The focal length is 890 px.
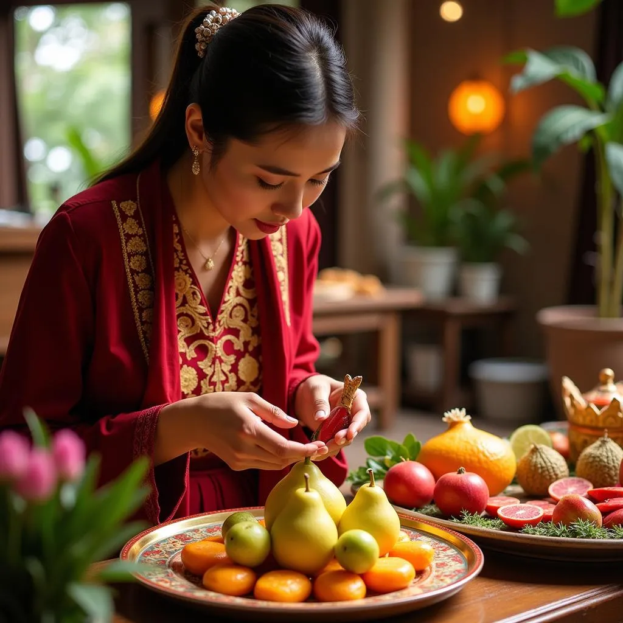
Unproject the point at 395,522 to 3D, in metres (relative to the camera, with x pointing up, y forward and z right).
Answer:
(-0.24, 1.00, 0.09)

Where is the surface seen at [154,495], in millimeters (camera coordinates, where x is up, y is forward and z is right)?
(-256, 1245, -218)

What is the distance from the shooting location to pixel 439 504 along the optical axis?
1215 millimetres

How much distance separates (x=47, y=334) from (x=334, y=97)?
52cm

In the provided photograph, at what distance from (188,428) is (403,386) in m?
4.65

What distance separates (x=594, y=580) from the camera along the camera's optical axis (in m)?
1.07

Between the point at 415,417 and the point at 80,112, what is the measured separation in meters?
4.43

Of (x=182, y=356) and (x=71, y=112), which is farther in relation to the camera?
(x=71, y=112)

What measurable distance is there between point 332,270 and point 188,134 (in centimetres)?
373

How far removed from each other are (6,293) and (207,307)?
2.33 meters

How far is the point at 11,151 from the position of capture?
24.3ft

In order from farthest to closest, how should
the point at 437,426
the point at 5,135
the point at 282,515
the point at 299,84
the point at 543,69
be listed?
the point at 5,135 > the point at 437,426 > the point at 543,69 > the point at 299,84 > the point at 282,515

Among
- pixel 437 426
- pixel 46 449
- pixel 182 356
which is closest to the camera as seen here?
pixel 46 449

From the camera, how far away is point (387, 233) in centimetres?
571

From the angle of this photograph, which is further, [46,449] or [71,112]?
[71,112]

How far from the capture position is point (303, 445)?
104 centimetres

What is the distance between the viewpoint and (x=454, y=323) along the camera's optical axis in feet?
17.2

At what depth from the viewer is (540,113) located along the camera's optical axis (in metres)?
5.54

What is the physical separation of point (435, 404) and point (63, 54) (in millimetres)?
4759

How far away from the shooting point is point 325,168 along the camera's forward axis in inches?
48.2

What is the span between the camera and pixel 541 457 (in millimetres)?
1328

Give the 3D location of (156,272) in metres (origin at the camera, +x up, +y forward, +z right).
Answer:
(0.06, 1.36, -0.24)

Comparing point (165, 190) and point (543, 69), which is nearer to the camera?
point (165, 190)
